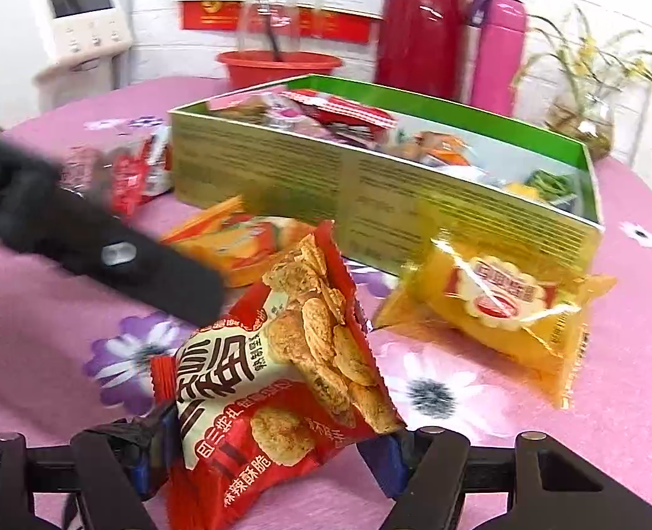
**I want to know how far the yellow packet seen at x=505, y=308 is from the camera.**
Approximately 0.190 m.

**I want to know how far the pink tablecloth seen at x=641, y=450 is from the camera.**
Approximately 0.169 m.

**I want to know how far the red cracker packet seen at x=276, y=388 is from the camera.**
Approximately 0.114 m.

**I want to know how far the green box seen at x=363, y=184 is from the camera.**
Approximately 0.250 m.

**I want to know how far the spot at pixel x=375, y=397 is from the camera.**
Approximately 0.105 m.

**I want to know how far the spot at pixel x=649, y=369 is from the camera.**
Approximately 0.218 m.

